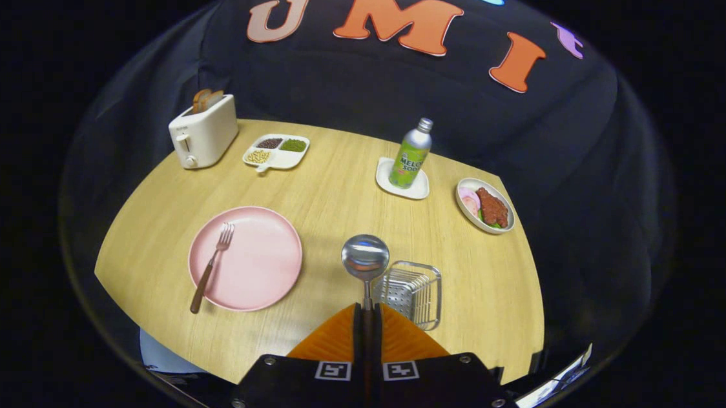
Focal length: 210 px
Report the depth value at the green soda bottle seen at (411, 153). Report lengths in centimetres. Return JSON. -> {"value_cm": 40.6}
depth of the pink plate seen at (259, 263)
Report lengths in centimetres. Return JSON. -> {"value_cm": 29.9}
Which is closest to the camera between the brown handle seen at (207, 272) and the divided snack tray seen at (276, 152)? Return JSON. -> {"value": "brown handle"}
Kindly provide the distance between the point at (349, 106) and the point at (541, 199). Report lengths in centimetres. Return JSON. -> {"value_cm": 92.2}
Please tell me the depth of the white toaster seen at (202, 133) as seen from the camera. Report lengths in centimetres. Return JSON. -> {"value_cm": 34.8}
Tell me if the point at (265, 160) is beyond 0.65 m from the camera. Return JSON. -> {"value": false}
